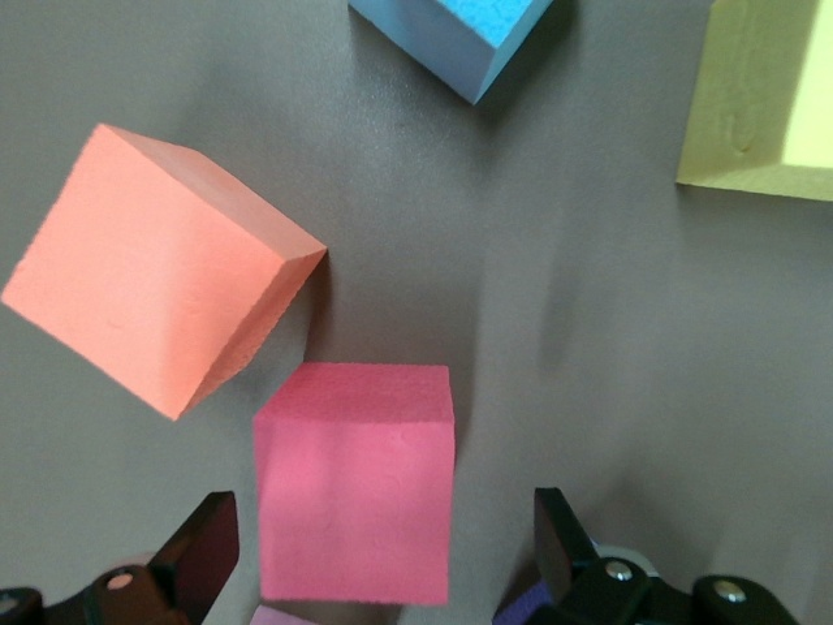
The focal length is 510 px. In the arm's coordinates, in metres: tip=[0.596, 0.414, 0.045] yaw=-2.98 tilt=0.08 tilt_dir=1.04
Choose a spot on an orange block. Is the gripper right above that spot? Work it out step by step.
Orange block: pixel (160, 267)
Spot straight below the gripper: (386, 497)
Error right in the image: about -0.059 m
Error up in the image: about 0.078 m
Image right, in the arm's axes = (cos(yaw), sin(yaw)) = (cos(-2.98), sin(-2.98)) = (-0.987, -0.161)
Image up, in the arm's axes = (-sin(yaw), cos(yaw)) = (0.161, -0.987)
Move = error right * image right + error up * image up = -0.059 * (-0.987, -0.161) + 0.078 * (0.161, -0.987) = (0.071, -0.067) m
New position = tip + move = (0.596, 0.414) + (0.071, -0.067) = (0.667, 0.347) m
Length of the move = sqrt(0.071^2 + (-0.067)^2) = 0.098 m
Lined up (within 0.02 m)? 0.098 >= 0.02, so no
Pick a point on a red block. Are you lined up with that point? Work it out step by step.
Red block: pixel (354, 439)
Spot straight below the gripper: (386, 497)
Error right in the image: about -0.007 m
Error up in the image: about 0.028 m
Image right, in the arm's axes = (cos(yaw), sin(yaw)) = (cos(-2.98), sin(-2.98)) = (-0.987, -0.161)
Image up, in the arm's axes = (-sin(yaw), cos(yaw)) = (0.161, -0.987)
Move = error right * image right + error up * image up = -0.007 * (-0.987, -0.161) + 0.028 * (0.161, -0.987) = (0.011, -0.027) m
New position = tip + move = (0.596, 0.414) + (0.011, -0.027) = (0.607, 0.387) m
Length of the move = sqrt(0.011^2 + (-0.027)^2) = 0.029 m
Lined up (within 0.02 m)? 0.029 >= 0.02, so no
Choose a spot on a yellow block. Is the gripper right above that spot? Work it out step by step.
Yellow block: pixel (759, 136)
Spot straight below the gripper: (386, 497)
Error right in the image: about 0.111 m
Error up in the image: about 0.112 m
Image right, in the arm's axes = (cos(yaw), sin(yaw)) = (cos(-2.98), sin(-2.98)) = (-0.987, -0.161)
Image up, in the arm's axes = (-sin(yaw), cos(yaw)) = (0.161, -0.987)
Move = error right * image right + error up * image up = 0.111 * (-0.987, -0.161) + 0.112 * (0.161, -0.987) = (-0.092, -0.128) m
New position = tip + move = (0.596, 0.414) + (-0.092, -0.128) = (0.504, 0.286) m
Length of the move = sqrt((-0.092)^2 + (-0.128)^2) = 0.158 m
Lined up (within 0.02 m)? 0.158 >= 0.02, so no
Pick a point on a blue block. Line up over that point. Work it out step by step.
Blue block: pixel (464, 39)
Spot straight below the gripper: (386, 497)
Error right in the image: about 0.025 m
Error up in the image: about 0.138 m
Image right, in the arm's axes = (cos(yaw), sin(yaw)) = (cos(-2.98), sin(-2.98)) = (-0.987, -0.161)
Image up, in the arm's axes = (-sin(yaw), cos(yaw)) = (0.161, -0.987)
Move = error right * image right + error up * image up = 0.025 * (-0.987, -0.161) + 0.138 * (0.161, -0.987) = (-0.002, -0.140) m
New position = tip + move = (0.596, 0.414) + (-0.002, -0.140) = (0.594, 0.274) m
Length of the move = sqrt((-0.002)^2 + (-0.140)^2) = 0.140 m
Lined up already (within 0.02 m)? 0.140 >= 0.02, so no
